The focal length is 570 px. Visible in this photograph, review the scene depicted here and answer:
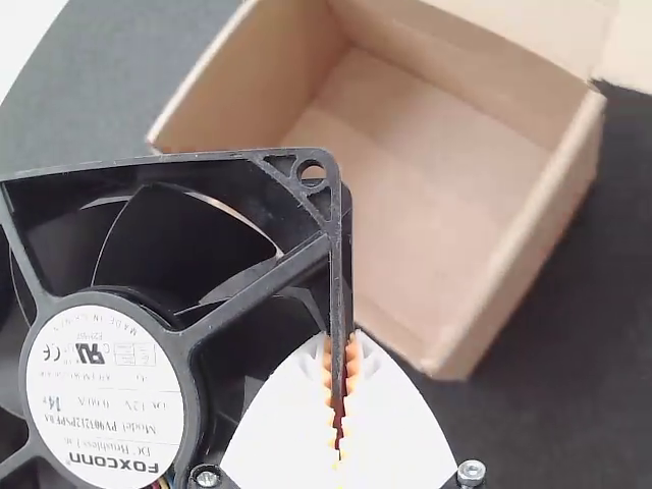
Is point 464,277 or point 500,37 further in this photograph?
point 464,277

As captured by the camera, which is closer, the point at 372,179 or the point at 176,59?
the point at 372,179

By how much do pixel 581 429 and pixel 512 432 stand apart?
0.037 meters

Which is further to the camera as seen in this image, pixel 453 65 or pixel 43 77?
pixel 43 77

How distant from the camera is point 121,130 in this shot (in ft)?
1.322

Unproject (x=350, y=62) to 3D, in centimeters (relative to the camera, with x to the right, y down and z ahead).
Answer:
(1.1, -12.3, 33.8)

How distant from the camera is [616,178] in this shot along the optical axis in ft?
0.877

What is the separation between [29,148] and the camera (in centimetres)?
45.5

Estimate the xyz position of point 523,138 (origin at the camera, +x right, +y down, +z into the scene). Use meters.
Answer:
(0.105, -0.066, 0.289)

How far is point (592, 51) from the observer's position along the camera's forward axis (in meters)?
0.191

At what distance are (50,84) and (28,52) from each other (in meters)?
0.107

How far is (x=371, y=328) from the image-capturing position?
271 millimetres

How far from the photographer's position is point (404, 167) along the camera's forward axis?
31.1 cm

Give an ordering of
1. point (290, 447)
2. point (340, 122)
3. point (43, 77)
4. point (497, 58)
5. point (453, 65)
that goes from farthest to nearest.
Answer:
point (43, 77), point (340, 122), point (453, 65), point (497, 58), point (290, 447)

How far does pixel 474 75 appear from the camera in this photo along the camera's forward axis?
26.7cm

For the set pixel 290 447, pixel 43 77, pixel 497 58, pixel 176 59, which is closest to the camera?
pixel 290 447

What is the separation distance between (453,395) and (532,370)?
42 mm

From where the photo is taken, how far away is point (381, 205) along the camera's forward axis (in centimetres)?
31.1

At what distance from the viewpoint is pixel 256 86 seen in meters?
0.286

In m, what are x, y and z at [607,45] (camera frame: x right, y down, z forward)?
(0.111, -0.086, 0.186)

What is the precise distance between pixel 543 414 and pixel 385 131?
18.2 cm

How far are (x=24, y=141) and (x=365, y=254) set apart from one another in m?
0.374

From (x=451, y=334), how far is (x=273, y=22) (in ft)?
0.583
